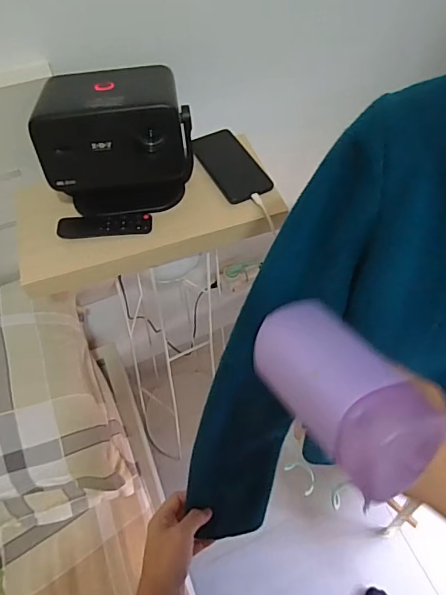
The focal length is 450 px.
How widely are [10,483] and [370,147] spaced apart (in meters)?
0.74

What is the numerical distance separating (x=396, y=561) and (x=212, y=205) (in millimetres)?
1357

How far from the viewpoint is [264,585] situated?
5.461 ft

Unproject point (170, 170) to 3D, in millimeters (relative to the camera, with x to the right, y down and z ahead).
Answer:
(-70, -172, 590)

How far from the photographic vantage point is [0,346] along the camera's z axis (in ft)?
2.63

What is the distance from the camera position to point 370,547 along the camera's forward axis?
5.119 feet

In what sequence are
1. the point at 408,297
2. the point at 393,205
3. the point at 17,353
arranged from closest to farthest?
the point at 393,205 → the point at 408,297 → the point at 17,353

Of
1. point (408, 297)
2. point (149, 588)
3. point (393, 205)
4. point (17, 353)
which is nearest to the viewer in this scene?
point (393, 205)

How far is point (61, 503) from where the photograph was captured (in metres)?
0.86

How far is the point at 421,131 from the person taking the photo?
0.29 meters

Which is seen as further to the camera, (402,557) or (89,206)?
(402,557)

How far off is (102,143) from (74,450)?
0.50 m

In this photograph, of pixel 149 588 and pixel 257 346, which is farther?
pixel 149 588

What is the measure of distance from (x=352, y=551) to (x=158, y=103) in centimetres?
158.1

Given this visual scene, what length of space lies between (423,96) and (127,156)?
0.40 meters

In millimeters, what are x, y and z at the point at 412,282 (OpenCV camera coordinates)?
(167, -15, 399)

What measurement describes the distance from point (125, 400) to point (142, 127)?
821 millimetres

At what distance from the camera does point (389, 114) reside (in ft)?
0.95

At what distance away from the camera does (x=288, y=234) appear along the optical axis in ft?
1.26

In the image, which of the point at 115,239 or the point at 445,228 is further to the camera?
the point at 115,239

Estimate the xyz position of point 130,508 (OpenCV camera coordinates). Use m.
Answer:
(-0.172, 0.386, 0.896)

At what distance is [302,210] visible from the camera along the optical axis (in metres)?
0.36

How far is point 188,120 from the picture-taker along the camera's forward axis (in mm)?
610
